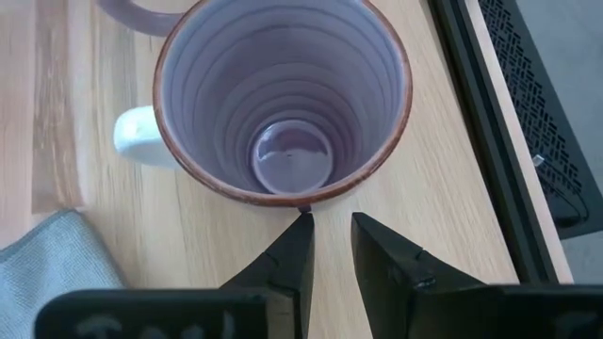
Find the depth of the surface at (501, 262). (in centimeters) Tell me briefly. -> The camera sees the surface at (501, 262) at a depth of 19.4 cm.
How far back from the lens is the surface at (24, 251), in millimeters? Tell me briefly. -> The camera sees the surface at (24, 251) at a depth of 208 mm.
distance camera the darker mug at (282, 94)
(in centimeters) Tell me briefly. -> The z-distance from the camera to the darker mug at (282, 94) is 14.5 cm.
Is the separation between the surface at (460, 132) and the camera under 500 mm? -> Yes
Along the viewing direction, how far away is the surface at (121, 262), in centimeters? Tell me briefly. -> The surface at (121, 262) has a depth from the camera of 22.8 cm.
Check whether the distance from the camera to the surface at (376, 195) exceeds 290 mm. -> No
